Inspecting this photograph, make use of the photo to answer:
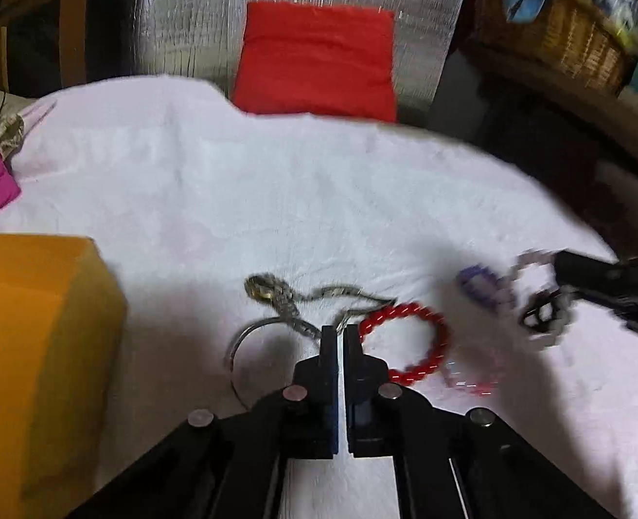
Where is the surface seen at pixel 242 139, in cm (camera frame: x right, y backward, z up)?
(-11.0, -39.2, 16.9)

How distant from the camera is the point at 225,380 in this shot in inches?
6.09

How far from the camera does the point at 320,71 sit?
60.1 cm

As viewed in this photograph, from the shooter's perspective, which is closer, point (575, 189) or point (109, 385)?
point (109, 385)

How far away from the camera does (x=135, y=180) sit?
29.9 centimetres

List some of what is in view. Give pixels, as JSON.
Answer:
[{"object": "red bead bracelet", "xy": [405, 343]}, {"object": "orange box", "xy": [18, 361]}]

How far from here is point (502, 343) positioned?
19.2 cm

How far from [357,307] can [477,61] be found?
2.953 feet

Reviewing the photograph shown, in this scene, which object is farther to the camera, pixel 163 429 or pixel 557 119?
pixel 557 119

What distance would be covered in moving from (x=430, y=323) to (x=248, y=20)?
0.84 meters

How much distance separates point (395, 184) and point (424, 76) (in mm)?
695

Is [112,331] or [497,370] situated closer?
[112,331]

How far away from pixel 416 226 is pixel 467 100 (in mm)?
855

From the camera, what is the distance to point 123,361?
0.494 feet

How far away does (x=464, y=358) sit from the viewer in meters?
0.18

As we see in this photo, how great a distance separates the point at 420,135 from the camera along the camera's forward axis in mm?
587

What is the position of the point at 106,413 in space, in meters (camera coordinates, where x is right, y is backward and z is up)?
(-0.126, -0.125, -0.090)

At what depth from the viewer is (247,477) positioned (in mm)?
50
